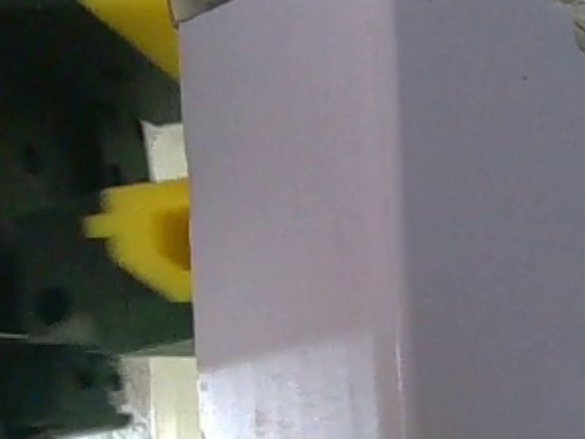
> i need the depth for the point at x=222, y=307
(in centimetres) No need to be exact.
11
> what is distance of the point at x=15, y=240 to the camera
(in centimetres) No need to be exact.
14
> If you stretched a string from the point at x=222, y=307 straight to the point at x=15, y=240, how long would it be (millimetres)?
44
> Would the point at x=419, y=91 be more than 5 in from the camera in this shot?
No.
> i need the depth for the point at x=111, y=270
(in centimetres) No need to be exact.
13
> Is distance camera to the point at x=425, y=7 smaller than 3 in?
No.
